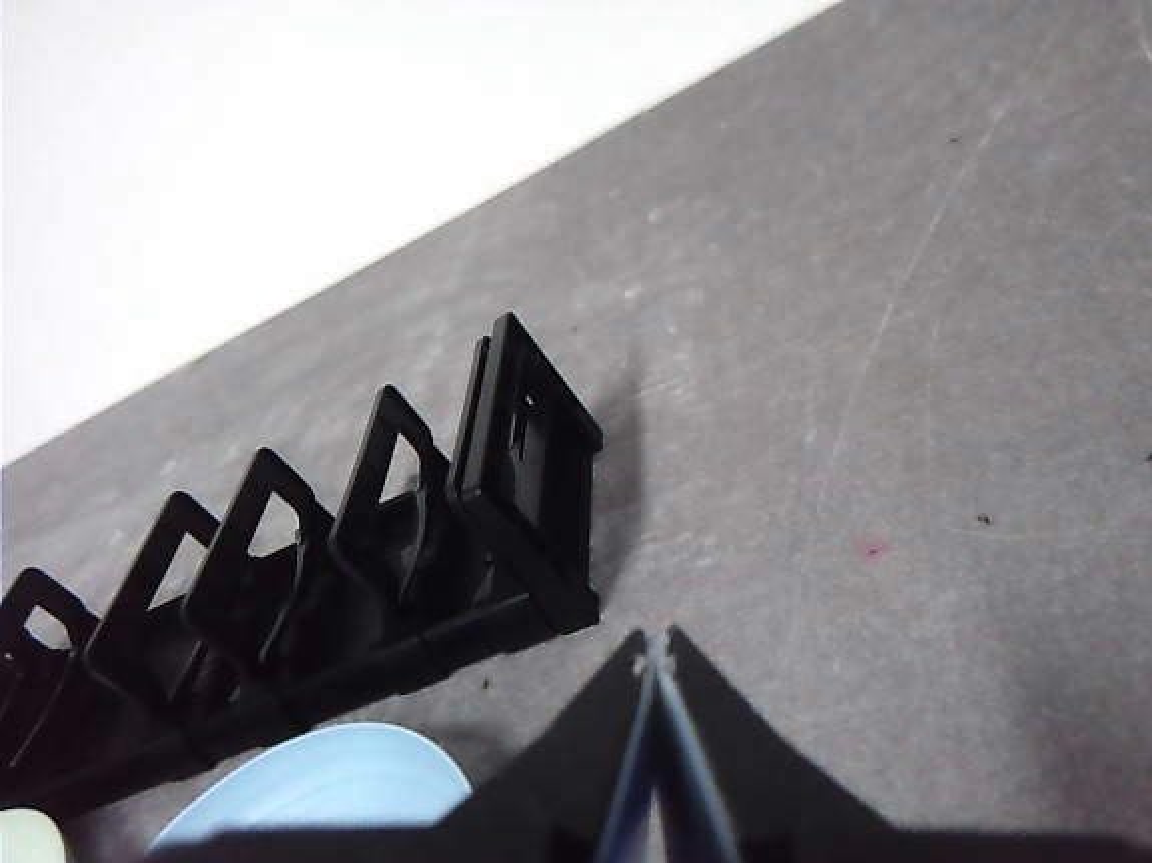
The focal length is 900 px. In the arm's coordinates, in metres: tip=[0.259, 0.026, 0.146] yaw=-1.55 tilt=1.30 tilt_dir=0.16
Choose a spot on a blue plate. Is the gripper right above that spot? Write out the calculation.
Blue plate: pixel (329, 781)
Going straight down, the gripper lands: below the image
Gap right in the image ≈ -0.201 m
Gap up in the image ≈ 0.109 m
Image right, in the arm's axes = (cos(yaw), sin(yaw)) = (cos(-1.55), sin(-1.55)) = (0.021, -1.000)
Image up, in the arm's axes = (-sin(yaw), cos(yaw)) = (1.000, 0.021)
Move = gap right · image right + gap up · image up = -0.201 · (0.021, -1.000) + 0.109 · (1.000, 0.021) = (0.105, 0.203) m
Goal = tip + move = (0.259, 0.026) + (0.105, 0.203) = (0.364, 0.229) m
Length of the move = √(0.105² + 0.203²) = 0.229 m
Lined up (within 0.02 m)? 0.229 ≥ 0.02, so no
